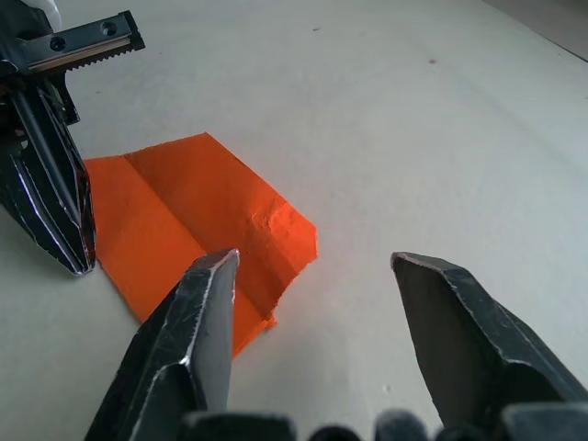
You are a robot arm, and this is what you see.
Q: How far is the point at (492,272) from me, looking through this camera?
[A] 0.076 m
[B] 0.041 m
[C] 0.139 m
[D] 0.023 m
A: C
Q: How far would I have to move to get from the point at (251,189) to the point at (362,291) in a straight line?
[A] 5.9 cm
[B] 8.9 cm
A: A
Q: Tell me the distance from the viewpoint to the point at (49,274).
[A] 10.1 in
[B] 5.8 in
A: B
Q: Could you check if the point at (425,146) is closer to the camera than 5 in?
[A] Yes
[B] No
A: B
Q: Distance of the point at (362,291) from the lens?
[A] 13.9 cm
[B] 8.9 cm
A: A
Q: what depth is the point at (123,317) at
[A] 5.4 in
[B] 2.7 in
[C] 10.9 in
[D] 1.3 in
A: A
